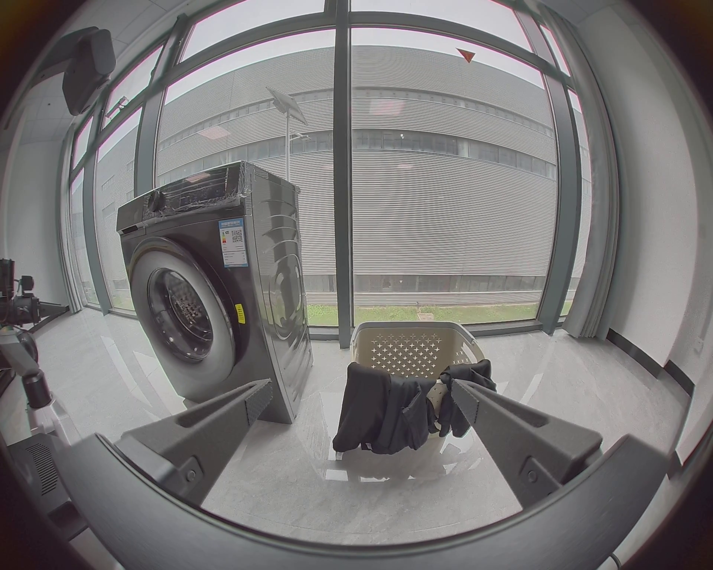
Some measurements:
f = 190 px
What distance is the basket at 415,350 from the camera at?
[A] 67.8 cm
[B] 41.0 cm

[A]

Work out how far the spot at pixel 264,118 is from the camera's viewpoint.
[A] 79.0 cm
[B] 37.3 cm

[A]

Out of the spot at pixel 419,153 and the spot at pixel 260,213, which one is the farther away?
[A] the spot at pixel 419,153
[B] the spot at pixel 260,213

[A]

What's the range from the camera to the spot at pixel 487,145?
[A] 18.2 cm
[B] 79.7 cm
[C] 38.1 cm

[B]

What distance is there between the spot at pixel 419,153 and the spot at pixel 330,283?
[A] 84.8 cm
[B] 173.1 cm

[A]

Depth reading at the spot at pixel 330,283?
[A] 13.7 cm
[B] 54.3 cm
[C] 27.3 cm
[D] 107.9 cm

[D]

